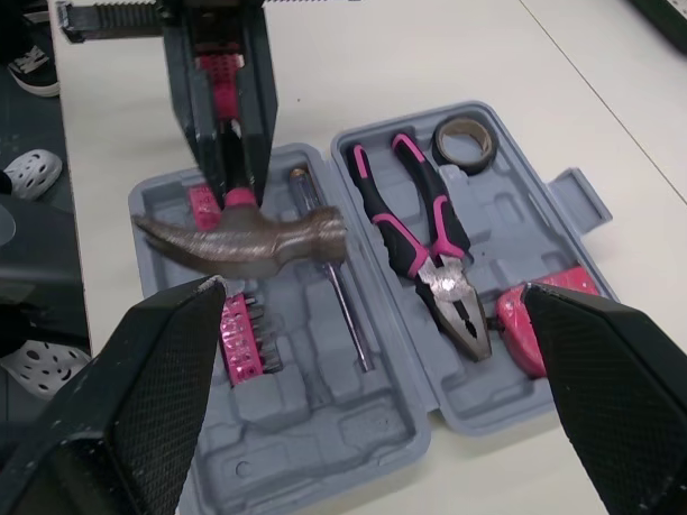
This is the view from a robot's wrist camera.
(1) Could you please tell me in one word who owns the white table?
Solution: Unknown
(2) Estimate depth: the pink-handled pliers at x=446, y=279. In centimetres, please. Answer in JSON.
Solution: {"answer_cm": 24.6}
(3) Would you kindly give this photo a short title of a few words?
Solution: Gripper holding hammer over toolbox
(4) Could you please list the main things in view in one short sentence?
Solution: A hammer, pliers, a screwdriver, a roll of tape, a pink bit holder and a red object are in view with an open grey tool case.
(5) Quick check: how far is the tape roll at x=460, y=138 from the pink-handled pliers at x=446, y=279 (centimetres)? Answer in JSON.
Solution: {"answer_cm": 11.2}
